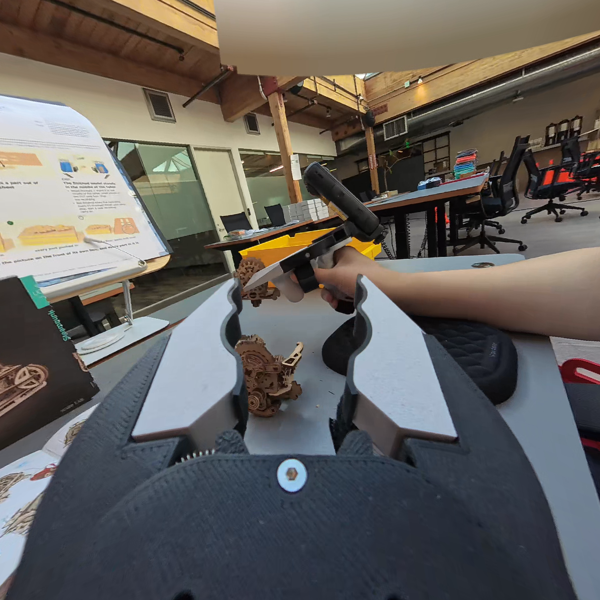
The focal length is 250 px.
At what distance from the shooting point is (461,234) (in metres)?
3.661

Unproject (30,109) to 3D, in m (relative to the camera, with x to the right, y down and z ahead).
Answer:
(-0.486, -0.343, 0.454)

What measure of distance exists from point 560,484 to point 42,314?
0.473 meters

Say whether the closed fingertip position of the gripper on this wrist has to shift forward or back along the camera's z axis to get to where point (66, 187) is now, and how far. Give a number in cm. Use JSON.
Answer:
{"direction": "forward", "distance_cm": 28.8}

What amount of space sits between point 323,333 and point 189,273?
515.1cm

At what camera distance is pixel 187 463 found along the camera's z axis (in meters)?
0.052

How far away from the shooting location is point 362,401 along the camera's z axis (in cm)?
6.9

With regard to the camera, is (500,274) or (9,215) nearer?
(500,274)

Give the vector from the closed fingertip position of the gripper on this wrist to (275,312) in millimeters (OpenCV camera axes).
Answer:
(-46, 38, 329)

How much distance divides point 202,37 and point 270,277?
452.4cm

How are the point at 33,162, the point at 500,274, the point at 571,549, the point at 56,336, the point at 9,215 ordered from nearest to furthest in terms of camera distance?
the point at 571,549
the point at 500,274
the point at 56,336
the point at 9,215
the point at 33,162

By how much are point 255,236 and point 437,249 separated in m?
1.748

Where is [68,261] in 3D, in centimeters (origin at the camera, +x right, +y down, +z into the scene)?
(-38.1, -6.4, 41.5)

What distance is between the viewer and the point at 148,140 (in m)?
3.926

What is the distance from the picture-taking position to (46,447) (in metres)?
0.255

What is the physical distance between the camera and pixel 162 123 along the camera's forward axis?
4090 mm

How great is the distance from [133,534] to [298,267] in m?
0.285

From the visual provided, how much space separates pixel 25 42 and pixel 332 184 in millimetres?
4893

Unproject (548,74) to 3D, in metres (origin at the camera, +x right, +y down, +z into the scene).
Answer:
(4.878, -4.413, 4.933)

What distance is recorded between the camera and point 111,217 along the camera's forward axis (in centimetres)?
47.7

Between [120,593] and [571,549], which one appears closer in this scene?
[120,593]

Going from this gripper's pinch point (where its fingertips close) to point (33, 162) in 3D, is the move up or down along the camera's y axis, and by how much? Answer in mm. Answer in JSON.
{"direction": "up", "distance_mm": 214}

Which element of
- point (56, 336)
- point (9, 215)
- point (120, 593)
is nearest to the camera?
point (120, 593)

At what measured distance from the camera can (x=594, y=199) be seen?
4147 millimetres

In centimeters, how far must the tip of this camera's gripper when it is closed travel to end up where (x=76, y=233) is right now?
48.8

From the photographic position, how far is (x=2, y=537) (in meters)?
0.167

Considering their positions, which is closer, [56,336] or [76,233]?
[56,336]
